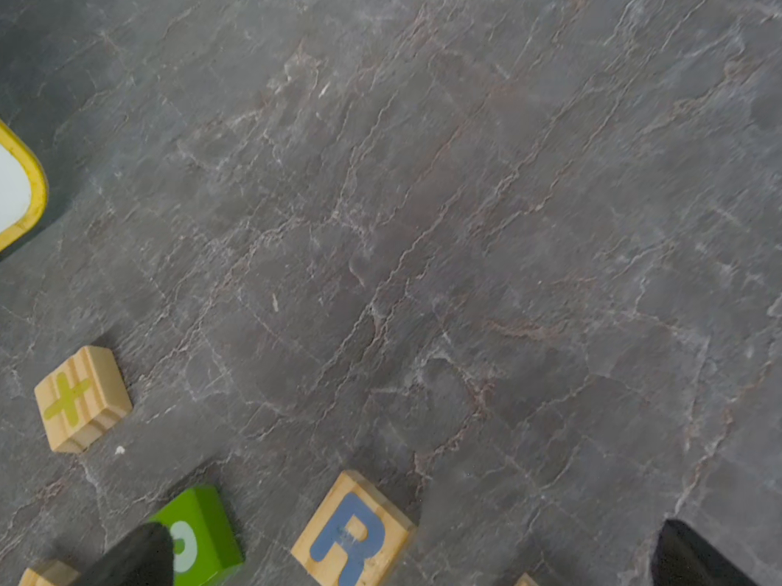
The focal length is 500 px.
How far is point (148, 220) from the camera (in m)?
0.242
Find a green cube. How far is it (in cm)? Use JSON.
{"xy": [207, 550], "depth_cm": 17.1}
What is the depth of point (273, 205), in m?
0.228
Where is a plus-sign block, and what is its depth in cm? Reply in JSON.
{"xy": [84, 399], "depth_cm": 20.2}
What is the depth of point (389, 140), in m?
0.223
